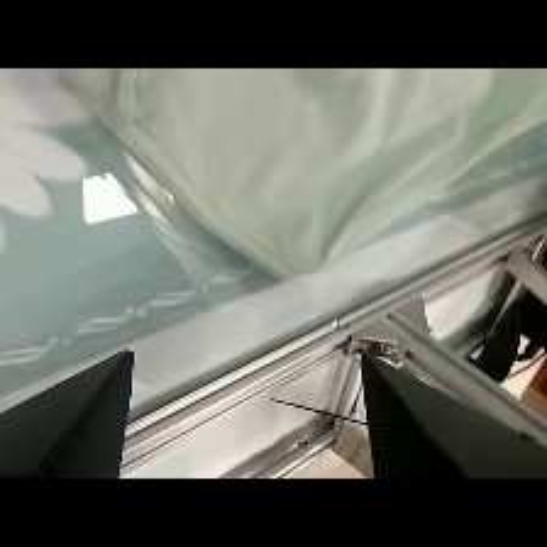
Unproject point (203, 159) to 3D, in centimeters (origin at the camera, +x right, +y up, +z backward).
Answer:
(-2.2, 5.2, -25.0)

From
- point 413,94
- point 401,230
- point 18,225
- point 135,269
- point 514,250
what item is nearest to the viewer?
point 18,225

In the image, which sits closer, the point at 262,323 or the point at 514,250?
the point at 262,323

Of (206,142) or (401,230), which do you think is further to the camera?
(401,230)

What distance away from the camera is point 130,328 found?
27.5cm

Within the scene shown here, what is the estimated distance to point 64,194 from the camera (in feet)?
0.707

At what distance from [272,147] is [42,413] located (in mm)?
208

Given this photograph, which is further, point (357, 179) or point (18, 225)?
point (357, 179)

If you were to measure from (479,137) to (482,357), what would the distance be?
31.1 centimetres

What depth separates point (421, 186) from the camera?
37.8 centimetres

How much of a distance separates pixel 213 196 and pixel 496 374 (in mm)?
478

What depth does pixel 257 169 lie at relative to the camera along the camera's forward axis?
0.900 ft

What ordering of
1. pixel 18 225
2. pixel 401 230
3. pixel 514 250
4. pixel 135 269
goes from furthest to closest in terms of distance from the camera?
1. pixel 514 250
2. pixel 401 230
3. pixel 135 269
4. pixel 18 225

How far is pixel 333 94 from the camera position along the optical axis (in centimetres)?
28.2

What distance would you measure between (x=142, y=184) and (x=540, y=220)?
1.450 feet

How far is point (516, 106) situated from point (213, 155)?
0.255 m

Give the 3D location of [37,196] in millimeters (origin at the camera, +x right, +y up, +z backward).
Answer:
(-77, 31, -209)

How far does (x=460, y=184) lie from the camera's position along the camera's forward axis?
0.410 metres

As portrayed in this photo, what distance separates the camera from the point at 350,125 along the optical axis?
0.301 metres

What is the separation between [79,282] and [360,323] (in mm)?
220

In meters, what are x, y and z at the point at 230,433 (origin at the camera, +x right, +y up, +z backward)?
(-0.016, -0.101, -0.394)

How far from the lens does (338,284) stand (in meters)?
0.376

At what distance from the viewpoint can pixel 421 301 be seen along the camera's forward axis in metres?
0.436
